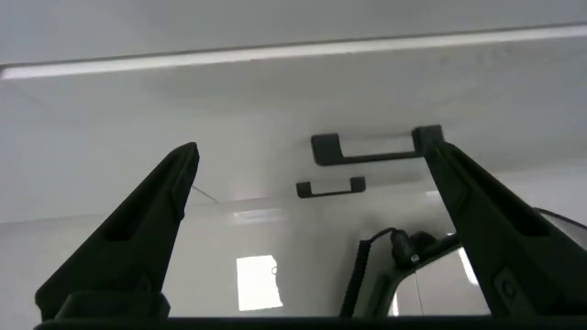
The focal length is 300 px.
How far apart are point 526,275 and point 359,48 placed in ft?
0.32

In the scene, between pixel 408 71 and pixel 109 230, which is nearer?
pixel 109 230

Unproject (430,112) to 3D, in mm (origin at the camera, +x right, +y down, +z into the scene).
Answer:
(90, -37, 193)

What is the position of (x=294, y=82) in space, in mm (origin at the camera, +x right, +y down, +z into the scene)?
(1, -41, 142)

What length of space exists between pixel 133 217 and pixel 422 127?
7.75 inches

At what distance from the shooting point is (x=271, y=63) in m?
0.12

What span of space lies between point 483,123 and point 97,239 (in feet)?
0.81

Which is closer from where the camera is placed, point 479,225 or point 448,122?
point 479,225

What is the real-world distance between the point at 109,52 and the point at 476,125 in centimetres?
23.8

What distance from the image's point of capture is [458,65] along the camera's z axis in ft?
0.47

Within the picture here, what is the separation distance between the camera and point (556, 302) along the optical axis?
67 millimetres

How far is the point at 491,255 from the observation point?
0.09 meters

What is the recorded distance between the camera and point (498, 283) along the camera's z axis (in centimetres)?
8.6

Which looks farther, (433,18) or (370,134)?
(370,134)

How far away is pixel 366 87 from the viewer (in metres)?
0.15

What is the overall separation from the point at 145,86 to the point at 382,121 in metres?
0.14

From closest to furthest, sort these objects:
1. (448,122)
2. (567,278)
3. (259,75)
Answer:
(567,278) → (259,75) → (448,122)

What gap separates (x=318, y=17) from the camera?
10.5cm

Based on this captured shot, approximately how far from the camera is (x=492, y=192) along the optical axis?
0.10 metres

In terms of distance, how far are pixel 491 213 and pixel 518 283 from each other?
0.065ft

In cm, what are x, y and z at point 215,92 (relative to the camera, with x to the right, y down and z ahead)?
(-3.6, -3.7, 14.3)

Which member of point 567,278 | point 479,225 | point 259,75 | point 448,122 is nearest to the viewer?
point 567,278

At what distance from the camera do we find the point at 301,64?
0.420ft
